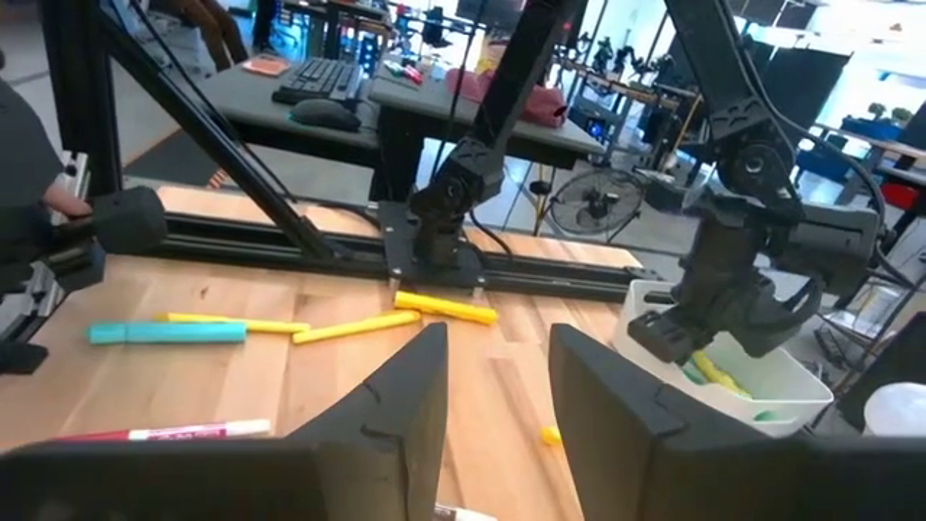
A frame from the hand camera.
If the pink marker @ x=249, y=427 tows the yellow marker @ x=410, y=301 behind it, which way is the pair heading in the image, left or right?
left
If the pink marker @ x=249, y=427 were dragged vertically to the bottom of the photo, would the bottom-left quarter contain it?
yes
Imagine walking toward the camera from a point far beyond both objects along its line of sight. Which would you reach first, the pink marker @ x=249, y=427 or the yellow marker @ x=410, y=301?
the yellow marker
